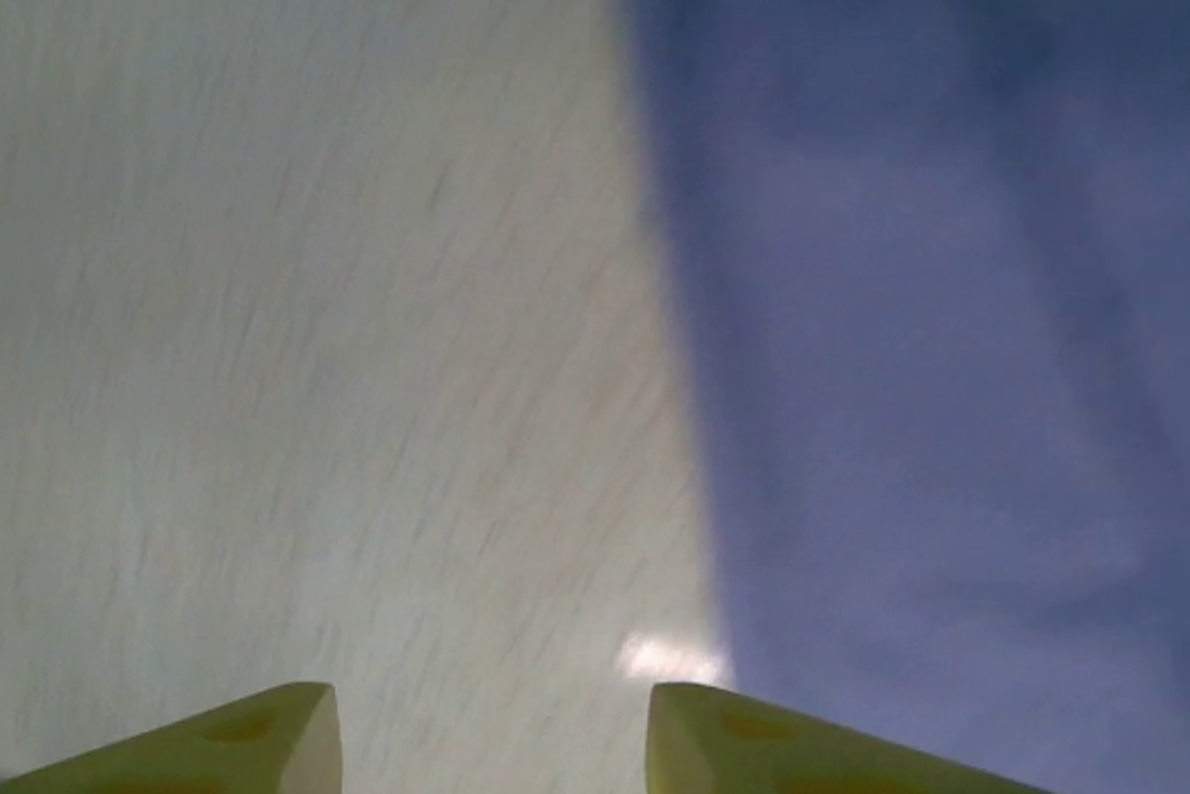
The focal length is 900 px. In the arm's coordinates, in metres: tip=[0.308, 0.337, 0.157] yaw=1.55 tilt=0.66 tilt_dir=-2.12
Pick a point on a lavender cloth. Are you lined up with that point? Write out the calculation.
Lavender cloth: at (924, 49)
Spot straight below the gripper: (826, 465)
Error right in the picture: about 0.017 m
Error up in the picture: about 0.092 m
Picture right, in the arm's axes = (cos(yaw), sin(yaw)) = (cos(1.55), sin(1.55)) = (0.021, 1.000)
Picture up, in the arm's axes = (-sin(yaw), cos(yaw)) = (-1.000, 0.021)
Move = error right * picture right + error up * picture up = 0.017 * (0.021, 1.000) + 0.092 * (-1.000, 0.021) = (-0.092, 0.019) m
New position = tip + move = (0.308, 0.337) + (-0.092, 0.019) = (0.216, 0.356) m
Length of the move = sqrt((-0.092)^2 + 0.019^2) = 0.094 m
Lined up (within 0.02 m)? 0.094 >= 0.02, so no
